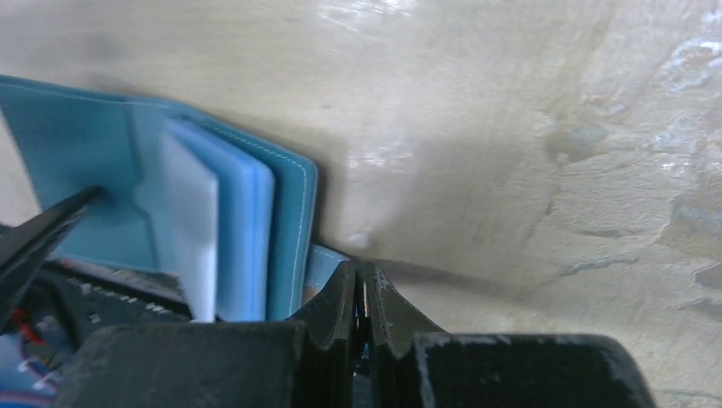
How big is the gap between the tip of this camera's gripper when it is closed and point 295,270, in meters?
0.032

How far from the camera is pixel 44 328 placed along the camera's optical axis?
316mm

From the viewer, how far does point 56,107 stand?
0.162 metres

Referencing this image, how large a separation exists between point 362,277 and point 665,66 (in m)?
0.102

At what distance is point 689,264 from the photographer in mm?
111

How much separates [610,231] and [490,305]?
0.051 metres

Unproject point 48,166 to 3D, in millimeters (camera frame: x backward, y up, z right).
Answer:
(-177, 21, -155)

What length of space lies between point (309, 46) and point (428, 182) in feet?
0.210

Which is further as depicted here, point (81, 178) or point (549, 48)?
point (81, 178)

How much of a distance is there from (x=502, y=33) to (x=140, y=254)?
20.8cm

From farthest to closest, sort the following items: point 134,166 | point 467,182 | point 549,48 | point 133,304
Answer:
point 133,304 > point 134,166 > point 467,182 > point 549,48

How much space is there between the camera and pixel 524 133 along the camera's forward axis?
114mm

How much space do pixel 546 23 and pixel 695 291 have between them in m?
0.094

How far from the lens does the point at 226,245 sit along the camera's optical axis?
0.502 feet

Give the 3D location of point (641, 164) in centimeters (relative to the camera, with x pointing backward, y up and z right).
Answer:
(-10.5, 1.3, 7.9)

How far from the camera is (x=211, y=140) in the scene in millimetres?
143

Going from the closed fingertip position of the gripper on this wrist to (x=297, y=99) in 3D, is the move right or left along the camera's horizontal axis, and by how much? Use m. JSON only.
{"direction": "left", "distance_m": 0.025}

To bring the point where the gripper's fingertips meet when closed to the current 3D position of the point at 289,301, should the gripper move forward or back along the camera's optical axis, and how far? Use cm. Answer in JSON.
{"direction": "forward", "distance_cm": 2.1}

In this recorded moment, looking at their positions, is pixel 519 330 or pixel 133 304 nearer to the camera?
pixel 519 330

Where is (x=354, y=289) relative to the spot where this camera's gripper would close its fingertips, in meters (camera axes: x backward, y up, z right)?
(0.039, 0.002, -0.002)

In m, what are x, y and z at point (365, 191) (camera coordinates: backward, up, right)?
(-0.146, 0.007, -0.001)

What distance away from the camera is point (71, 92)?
0.160 metres

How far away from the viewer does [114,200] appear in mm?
186

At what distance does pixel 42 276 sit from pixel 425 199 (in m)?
0.328

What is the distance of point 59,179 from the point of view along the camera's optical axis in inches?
7.09

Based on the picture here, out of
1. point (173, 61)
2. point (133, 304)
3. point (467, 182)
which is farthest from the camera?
point (133, 304)

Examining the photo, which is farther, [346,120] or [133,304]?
[133,304]
